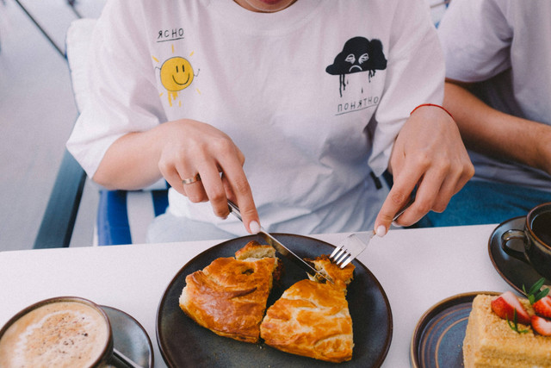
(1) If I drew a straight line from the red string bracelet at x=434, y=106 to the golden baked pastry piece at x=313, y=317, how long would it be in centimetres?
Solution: 34.6
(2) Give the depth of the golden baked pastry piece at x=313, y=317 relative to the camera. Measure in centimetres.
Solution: 52.4
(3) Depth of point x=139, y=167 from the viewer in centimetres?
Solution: 71.0
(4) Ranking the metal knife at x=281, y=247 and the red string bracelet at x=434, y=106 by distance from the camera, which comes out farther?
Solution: red string bracelet
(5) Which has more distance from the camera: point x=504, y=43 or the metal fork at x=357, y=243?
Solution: point x=504, y=43
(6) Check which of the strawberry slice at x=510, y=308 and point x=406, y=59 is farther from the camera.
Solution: point x=406, y=59
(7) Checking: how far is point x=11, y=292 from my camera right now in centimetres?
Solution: 59.1
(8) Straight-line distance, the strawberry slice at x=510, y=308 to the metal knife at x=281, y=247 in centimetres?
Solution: 24.2
